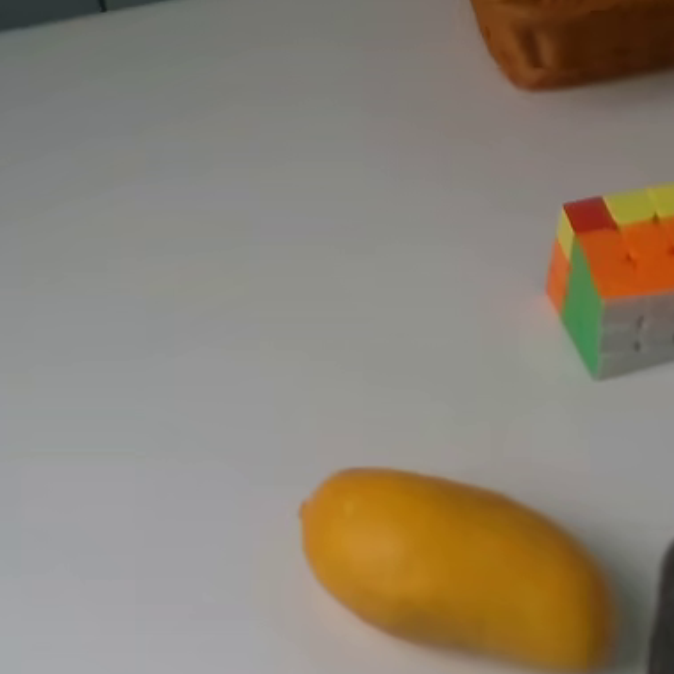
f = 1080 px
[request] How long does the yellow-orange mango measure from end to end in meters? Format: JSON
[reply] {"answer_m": 0.114}
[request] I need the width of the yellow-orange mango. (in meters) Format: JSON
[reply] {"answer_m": 0.057}
